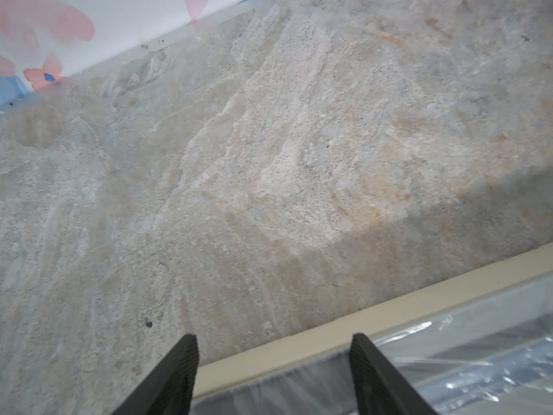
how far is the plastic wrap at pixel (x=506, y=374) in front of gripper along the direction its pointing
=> 2.1 cm along the approach axis.
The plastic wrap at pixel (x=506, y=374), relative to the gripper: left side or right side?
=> Pretty sure it's right.
